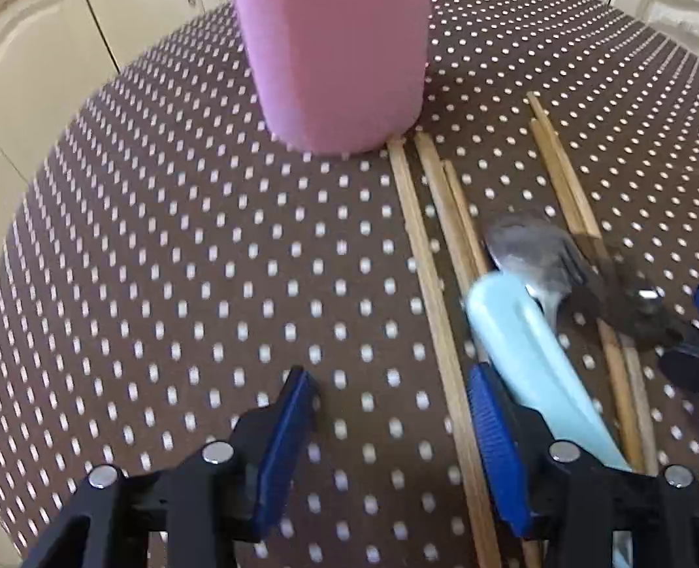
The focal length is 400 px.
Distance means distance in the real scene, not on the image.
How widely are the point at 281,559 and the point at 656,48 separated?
40.2cm

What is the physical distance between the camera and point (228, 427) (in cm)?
12.0

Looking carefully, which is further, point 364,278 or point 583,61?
point 583,61

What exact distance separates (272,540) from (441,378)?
0.243 feet

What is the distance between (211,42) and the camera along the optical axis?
234 mm

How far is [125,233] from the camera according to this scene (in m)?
0.16

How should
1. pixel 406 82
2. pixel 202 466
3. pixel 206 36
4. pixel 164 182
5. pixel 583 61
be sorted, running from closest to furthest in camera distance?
1. pixel 202 466
2. pixel 406 82
3. pixel 164 182
4. pixel 583 61
5. pixel 206 36

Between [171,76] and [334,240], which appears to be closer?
[334,240]

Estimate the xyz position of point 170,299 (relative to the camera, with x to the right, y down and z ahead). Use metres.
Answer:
(-0.069, 0.006, 0.143)

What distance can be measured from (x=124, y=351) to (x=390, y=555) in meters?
0.12

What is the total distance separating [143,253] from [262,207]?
0.06m

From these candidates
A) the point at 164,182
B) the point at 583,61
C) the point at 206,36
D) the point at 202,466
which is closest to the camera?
the point at 202,466

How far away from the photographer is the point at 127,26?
2.556 ft

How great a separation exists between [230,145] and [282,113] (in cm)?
3.6

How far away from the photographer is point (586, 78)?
0.623 feet

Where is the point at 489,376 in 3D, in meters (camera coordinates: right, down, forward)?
(0.038, 0.026, 0.104)

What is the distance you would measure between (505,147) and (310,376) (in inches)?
5.10

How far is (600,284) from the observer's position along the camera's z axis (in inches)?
4.75

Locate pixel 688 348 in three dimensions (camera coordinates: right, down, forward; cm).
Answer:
(11.2, 2.3, 9.8)

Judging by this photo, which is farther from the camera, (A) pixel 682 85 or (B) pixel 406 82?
(A) pixel 682 85

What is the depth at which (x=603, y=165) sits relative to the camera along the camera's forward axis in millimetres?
157

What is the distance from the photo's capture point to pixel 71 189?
0.18 m

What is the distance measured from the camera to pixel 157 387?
12.7cm
